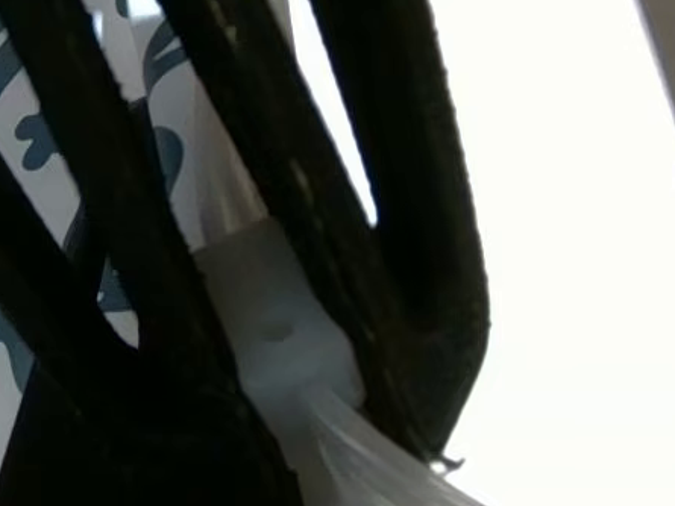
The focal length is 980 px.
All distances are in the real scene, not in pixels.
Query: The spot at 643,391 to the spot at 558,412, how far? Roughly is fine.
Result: 1 inch
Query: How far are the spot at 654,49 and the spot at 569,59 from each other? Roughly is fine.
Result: 1 inch
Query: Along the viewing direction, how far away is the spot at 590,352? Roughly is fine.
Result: 11 inches
